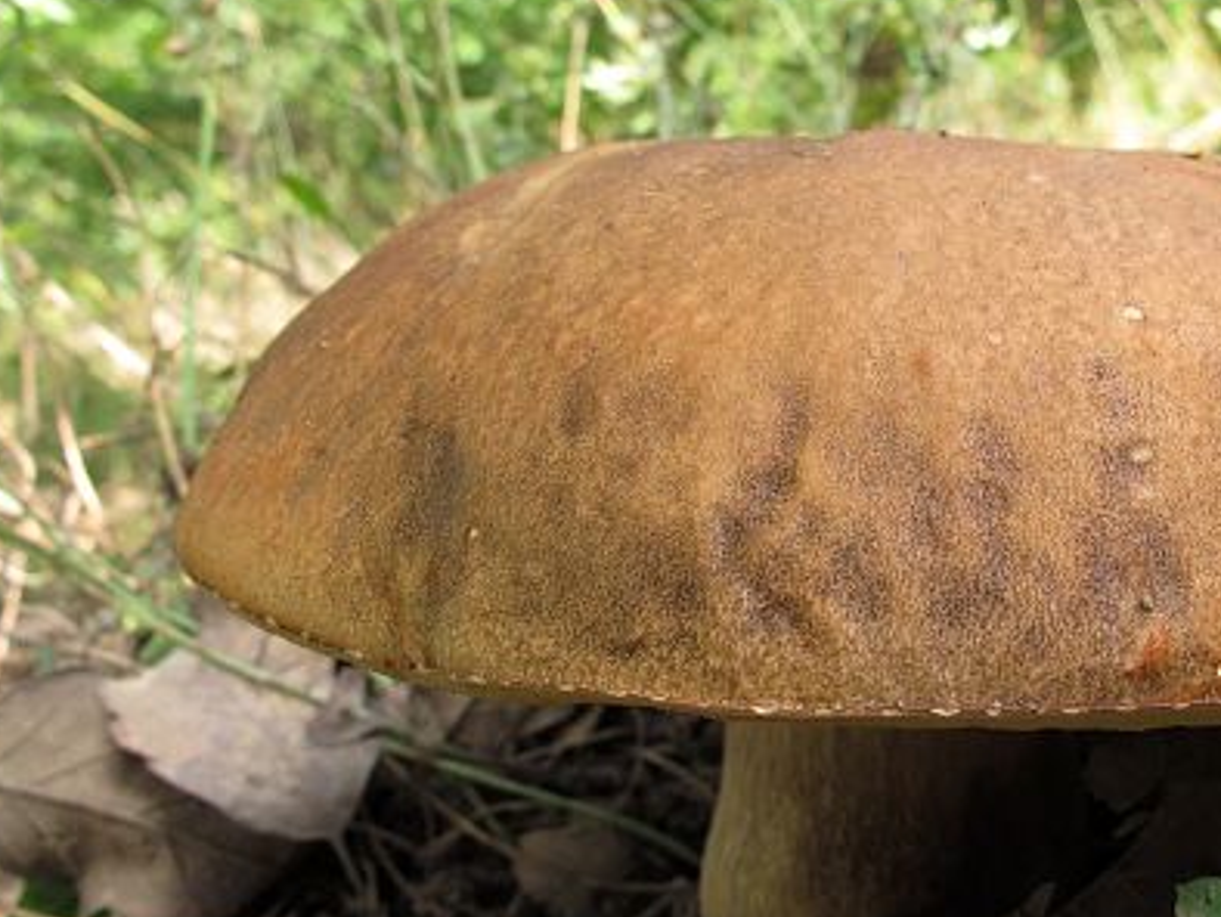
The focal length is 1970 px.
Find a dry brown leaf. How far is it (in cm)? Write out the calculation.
Position in the image: (249, 729)
Edges: (110, 683), (364, 782)
Apparent span = √((364 − 110)² + (782 − 683)²) = 273 px
Physical span ≈ 3.5 cm
Distance = focal length × physical span / apparent span = 1970 × 3.5 / 273 = 25.3 cm
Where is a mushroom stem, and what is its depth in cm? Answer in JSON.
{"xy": [872, 862], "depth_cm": 21.0}
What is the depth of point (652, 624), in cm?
15.5
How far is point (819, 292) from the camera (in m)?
0.161
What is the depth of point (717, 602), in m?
0.154
